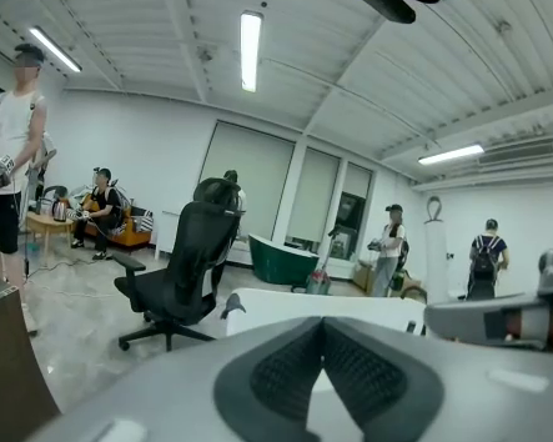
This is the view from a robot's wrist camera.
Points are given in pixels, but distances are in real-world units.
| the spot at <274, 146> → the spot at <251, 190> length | 0.9 meters |
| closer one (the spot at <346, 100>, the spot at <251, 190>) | the spot at <346, 100> |
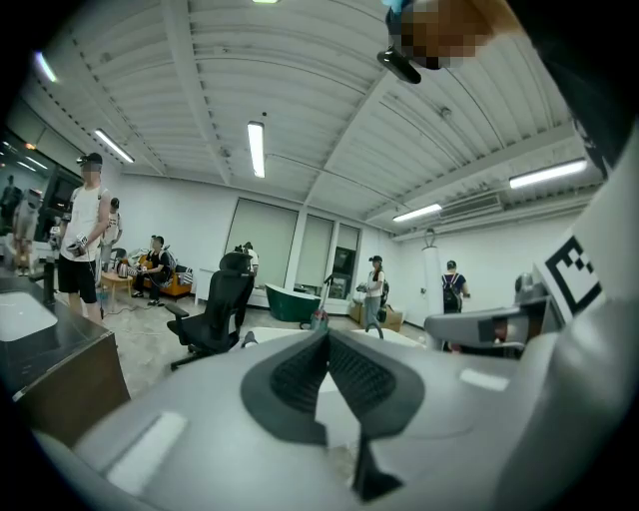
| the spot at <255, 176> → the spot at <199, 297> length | 2.7 meters |
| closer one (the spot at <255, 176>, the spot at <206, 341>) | the spot at <206, 341> |
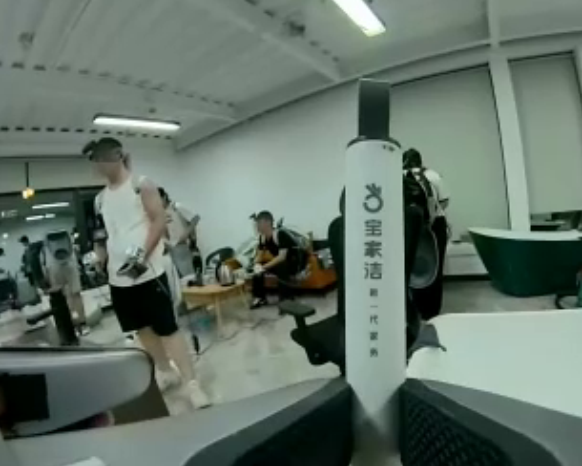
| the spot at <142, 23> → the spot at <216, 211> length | 3.2 meters |
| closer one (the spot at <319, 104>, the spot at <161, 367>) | the spot at <161, 367> |
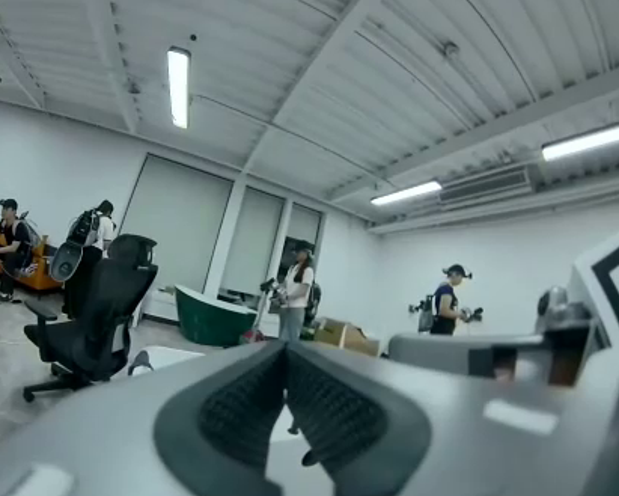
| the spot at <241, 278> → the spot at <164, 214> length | 1.6 meters |
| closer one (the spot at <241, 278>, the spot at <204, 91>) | the spot at <204, 91> |
